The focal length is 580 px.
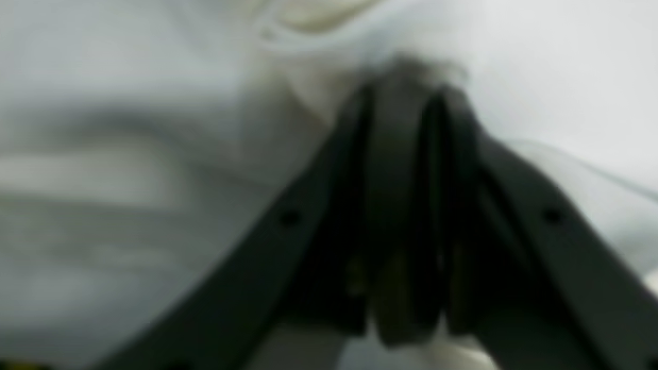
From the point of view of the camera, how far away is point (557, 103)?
13.1 cm

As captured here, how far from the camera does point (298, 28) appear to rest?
4.48 inches

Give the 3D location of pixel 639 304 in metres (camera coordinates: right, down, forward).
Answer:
(0.036, 0.014, 0.063)

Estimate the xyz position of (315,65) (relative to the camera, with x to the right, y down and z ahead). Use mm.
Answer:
(-2, -23, 115)

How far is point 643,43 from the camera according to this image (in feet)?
0.41

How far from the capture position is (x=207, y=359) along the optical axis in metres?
0.06

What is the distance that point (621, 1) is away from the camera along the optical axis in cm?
11.8

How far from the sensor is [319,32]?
113 millimetres

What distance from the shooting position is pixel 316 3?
0.11m

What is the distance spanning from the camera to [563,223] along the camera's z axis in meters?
0.08

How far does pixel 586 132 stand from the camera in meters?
0.14

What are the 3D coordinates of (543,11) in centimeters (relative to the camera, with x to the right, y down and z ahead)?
(4.6, -3.8, 11.9)

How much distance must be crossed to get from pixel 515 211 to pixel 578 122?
0.07m
